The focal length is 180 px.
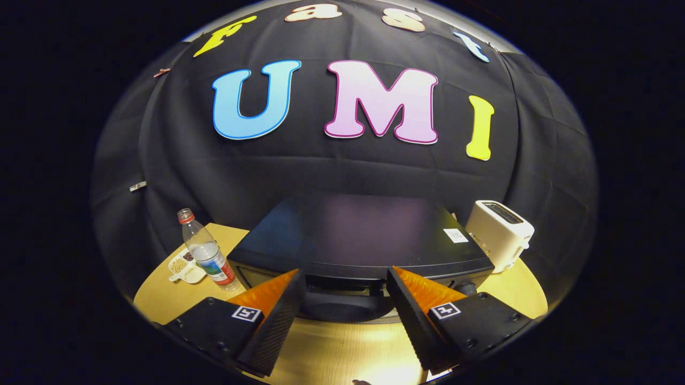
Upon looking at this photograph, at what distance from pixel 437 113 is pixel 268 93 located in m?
0.540

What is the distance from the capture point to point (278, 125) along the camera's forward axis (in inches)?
17.69

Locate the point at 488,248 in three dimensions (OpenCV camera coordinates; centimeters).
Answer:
(38.5, 15.3, 34.5)

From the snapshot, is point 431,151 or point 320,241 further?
point 431,151

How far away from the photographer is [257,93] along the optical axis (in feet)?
1.273

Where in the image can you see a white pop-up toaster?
(500, 232)

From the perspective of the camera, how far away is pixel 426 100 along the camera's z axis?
438 mm

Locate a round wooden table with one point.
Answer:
(513, 300)

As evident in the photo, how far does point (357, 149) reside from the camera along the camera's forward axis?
0.508 metres

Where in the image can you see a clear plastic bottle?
(206, 251)

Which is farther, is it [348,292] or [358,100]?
[358,100]

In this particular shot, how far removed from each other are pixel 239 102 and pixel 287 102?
0.168 m

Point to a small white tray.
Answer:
(184,267)

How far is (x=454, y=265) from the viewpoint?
0.509ft

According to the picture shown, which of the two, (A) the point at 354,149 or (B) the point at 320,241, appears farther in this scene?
(A) the point at 354,149

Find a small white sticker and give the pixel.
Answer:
[455, 235]

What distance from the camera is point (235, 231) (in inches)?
19.36

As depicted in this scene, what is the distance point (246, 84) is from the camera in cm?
36.5

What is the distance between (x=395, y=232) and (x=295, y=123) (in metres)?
0.442

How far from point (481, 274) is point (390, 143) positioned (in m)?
0.470

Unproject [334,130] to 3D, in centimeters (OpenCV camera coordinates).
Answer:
(-3.6, -23.2, 47.4)

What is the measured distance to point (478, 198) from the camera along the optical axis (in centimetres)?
61.6

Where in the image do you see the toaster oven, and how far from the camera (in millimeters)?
(358, 229), 225 millimeters
